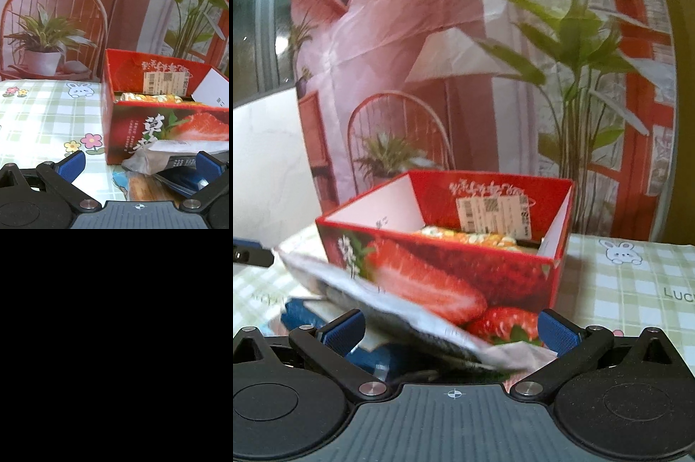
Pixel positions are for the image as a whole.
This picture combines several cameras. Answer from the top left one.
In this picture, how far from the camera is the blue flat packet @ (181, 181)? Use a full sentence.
The blue flat packet @ (181, 181) is at a depth of 180 millimeters.
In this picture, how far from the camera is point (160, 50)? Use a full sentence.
Point (160, 50) is at a depth of 574 millimeters.
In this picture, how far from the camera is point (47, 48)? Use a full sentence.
Point (47, 48) is at a depth of 514 millimeters.
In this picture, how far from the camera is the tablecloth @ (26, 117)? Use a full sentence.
The tablecloth @ (26, 117) is at a depth of 348 millimeters.
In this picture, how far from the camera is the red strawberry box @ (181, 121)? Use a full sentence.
The red strawberry box @ (181, 121) is at a depth of 234 millimeters.
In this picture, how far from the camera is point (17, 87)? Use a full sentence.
Point (17, 87) is at a depth of 440 millimeters.
